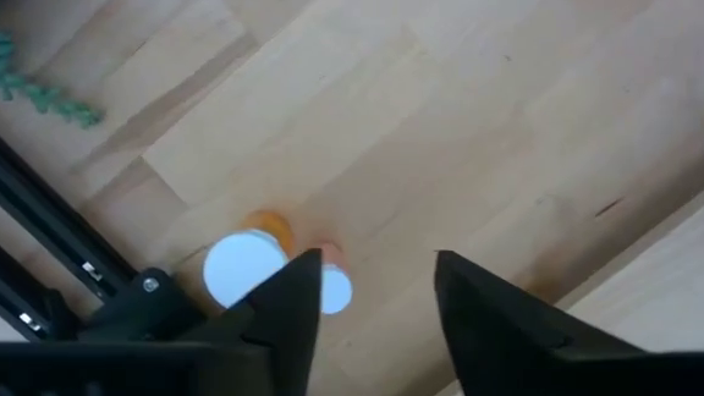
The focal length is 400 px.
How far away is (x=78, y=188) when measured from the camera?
0.853 feet

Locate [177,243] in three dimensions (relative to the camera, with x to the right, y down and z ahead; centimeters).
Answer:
(-12.1, 3.2, 27.2)

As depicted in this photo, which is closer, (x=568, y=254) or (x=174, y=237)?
(x=174, y=237)

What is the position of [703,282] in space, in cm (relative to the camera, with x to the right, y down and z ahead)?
(22.8, 5.5, 25.8)

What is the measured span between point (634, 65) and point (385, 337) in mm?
261

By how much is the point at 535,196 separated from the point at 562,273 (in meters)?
0.065

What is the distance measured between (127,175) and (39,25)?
104 mm

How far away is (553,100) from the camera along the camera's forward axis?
0.898 ft

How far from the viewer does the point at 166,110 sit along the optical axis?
10.03 inches

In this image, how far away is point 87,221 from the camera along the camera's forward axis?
0.868 ft

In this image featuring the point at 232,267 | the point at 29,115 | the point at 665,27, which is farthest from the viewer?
the point at 665,27

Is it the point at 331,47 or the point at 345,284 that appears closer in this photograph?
the point at 345,284

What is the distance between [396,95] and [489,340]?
213 millimetres

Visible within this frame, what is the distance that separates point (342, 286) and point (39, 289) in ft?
0.695

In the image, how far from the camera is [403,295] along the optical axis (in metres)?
0.293

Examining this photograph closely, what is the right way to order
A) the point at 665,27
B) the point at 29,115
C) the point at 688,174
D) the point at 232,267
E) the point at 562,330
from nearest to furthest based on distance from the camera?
the point at 562,330
the point at 232,267
the point at 29,115
the point at 665,27
the point at 688,174

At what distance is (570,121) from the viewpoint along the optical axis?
0.277m

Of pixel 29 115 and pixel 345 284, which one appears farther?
pixel 29 115

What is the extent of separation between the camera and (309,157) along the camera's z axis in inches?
10.55

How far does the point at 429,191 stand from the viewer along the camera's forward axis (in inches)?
10.98

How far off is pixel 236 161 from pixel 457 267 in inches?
8.06

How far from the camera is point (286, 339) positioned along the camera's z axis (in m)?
0.067

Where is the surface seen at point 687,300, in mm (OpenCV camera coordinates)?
(219, 67, 260)
